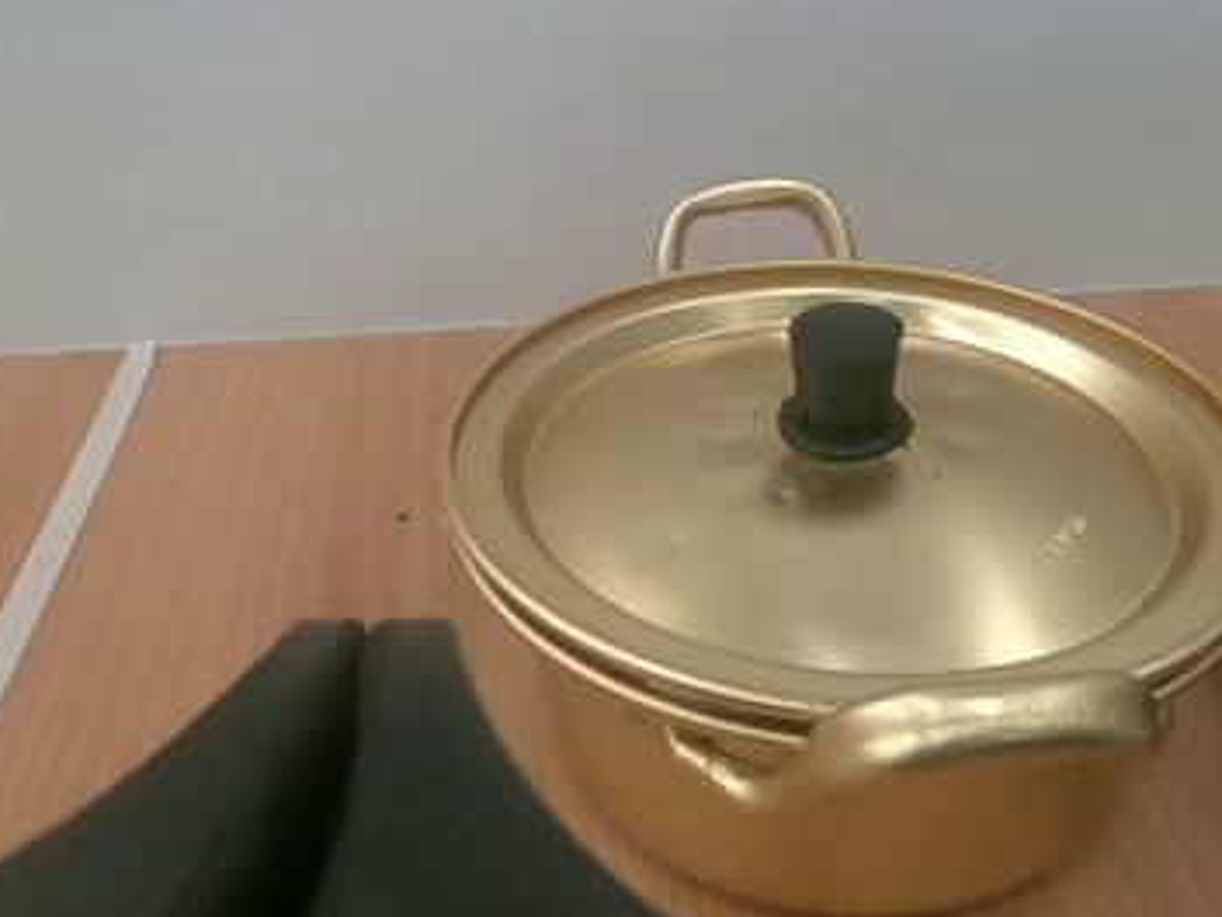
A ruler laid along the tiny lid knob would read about 33 mm.
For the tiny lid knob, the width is 21 mm.
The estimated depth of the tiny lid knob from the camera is 273 mm.
